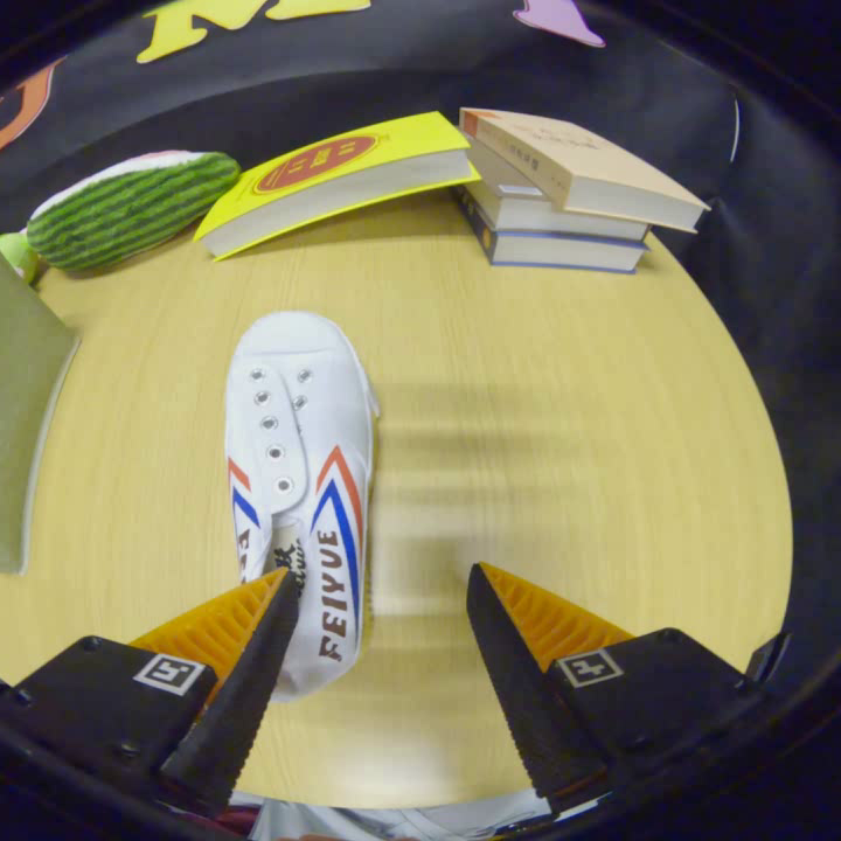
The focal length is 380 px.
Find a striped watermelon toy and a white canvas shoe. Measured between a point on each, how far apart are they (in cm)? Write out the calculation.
Striped watermelon toy: at (117, 214), depth ≈ 25.6 cm
White canvas shoe: at (299, 398), depth ≈ 18.8 cm
Offset in the image plane ≈ 33.1 cm
Depth offset = 25.6 - 18.8 = 6.8 cm
Straight-line distance = sqrt(offset in the image plane^2 + depth offset^2) = sqrt(33.1^2 + 6.8^2) = 33.8 cm
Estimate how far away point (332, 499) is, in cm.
16.7
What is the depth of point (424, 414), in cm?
24.0
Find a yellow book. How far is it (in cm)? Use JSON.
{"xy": [393, 159], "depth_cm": 22.7}
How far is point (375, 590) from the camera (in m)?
0.187
